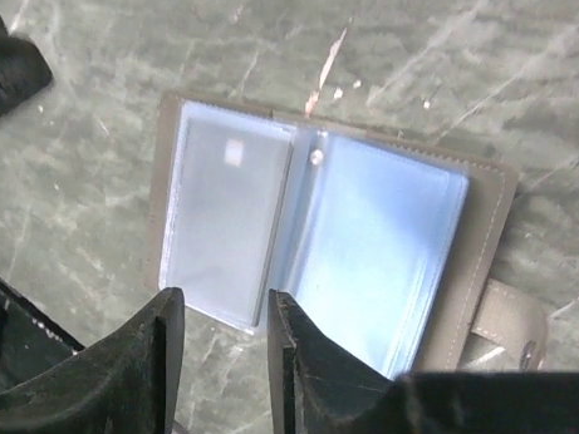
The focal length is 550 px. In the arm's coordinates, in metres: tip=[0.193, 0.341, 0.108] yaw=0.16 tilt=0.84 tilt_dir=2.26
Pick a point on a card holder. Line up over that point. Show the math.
Card holder: pixel (376, 231)
Where the gripper would land: (338, 249)
Gap right in the picture ~ 0.016 m
Gap up in the picture ~ 0.010 m
Picture right, in the arm's axes = (cos(yaw), sin(yaw)) = (cos(0.16), sin(0.16)) = (0.987, 0.159)
Picture up, in the arm's axes = (-sin(yaw), cos(yaw)) = (-0.159, 0.987)
Move = gap right * picture right + gap up * picture up = 0.016 * (0.987, 0.159) + 0.010 * (-0.159, 0.987) = (0.014, 0.012) m
Goal = tip + move = (0.193, 0.341) + (0.014, 0.012) = (0.207, 0.353) m
Distance to move = sqrt(0.014**2 + 0.012**2) = 0.018 m
Already lined up (within 0.02 m)? 0.018 < 0.02, so yes
